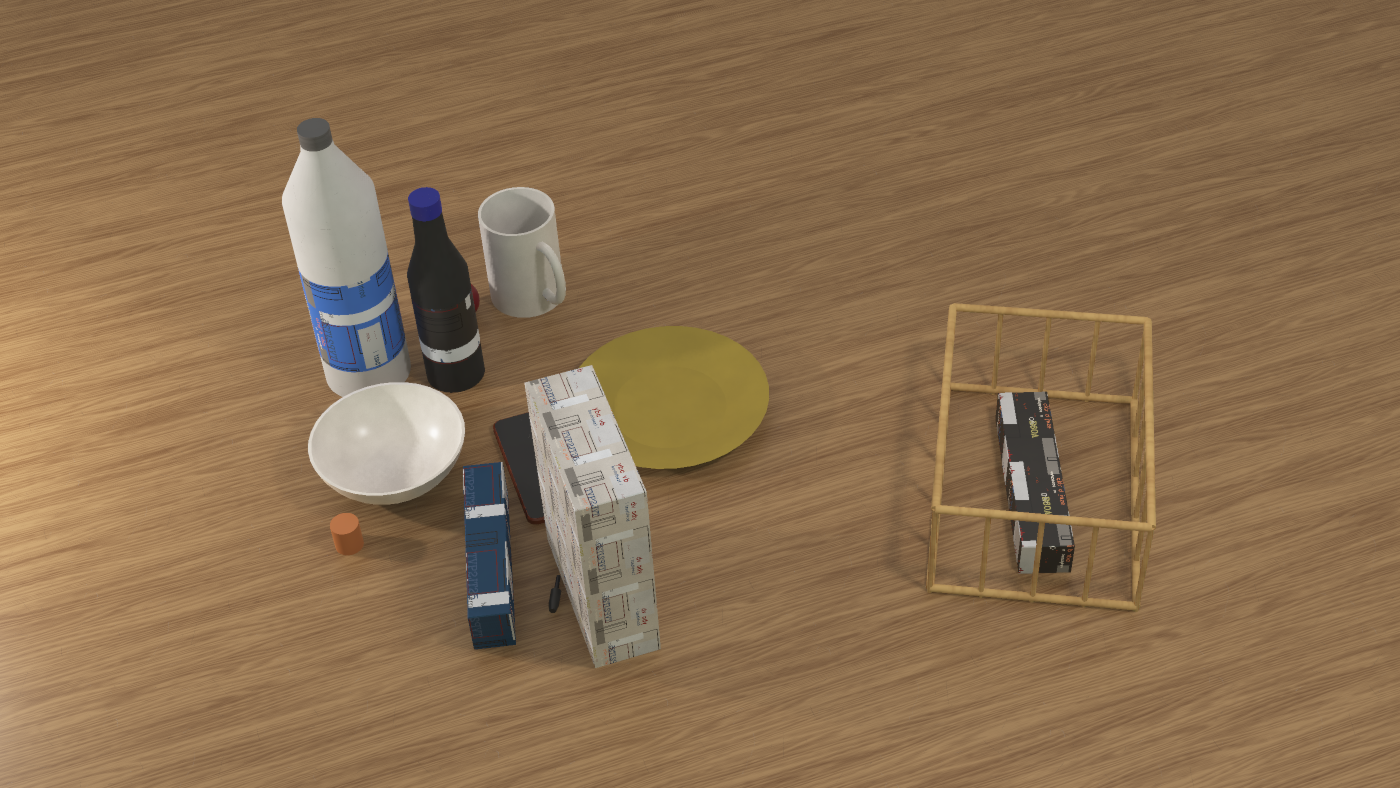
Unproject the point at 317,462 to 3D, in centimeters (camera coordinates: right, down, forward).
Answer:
(-36.7, 6.6, 182.9)

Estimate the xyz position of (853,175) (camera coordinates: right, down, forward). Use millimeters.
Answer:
(174, -248, 2166)

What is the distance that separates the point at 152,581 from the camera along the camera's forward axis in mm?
1781

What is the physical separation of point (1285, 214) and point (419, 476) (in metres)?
0.982

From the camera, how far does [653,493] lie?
1.834m

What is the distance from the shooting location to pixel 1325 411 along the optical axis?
187.5 cm

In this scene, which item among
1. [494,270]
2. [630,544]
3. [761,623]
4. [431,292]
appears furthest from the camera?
[494,270]

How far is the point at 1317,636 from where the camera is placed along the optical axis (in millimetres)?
1682

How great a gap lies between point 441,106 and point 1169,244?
0.869m

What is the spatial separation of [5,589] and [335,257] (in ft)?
1.430

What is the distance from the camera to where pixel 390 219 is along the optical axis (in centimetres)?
214.4

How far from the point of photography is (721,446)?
185.3 cm

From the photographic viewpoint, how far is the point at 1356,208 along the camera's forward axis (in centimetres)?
209.0

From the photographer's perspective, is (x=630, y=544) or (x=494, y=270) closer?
(x=630, y=544)

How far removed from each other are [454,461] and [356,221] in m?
0.244

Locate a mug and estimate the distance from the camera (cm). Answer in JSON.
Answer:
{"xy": [522, 252], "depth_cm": 195.6}

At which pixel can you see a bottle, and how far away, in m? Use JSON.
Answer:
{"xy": [344, 265], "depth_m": 1.815}

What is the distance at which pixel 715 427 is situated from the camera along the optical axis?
1888mm

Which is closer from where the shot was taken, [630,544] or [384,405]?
[630,544]
